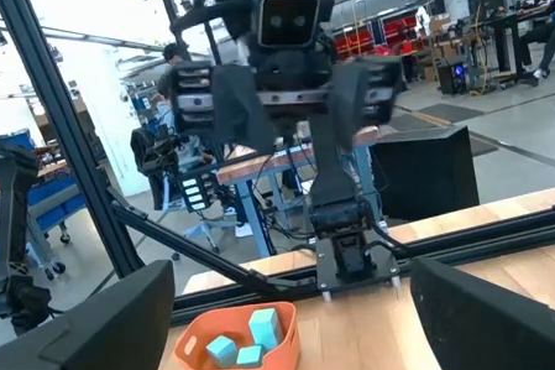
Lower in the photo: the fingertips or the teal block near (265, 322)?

the teal block near (265, 322)

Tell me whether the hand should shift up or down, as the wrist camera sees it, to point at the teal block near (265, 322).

down

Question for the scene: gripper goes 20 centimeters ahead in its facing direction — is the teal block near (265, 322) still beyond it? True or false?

true

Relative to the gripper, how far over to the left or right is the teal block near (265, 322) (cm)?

0.7 to the left

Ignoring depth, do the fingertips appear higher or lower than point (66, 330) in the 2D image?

higher

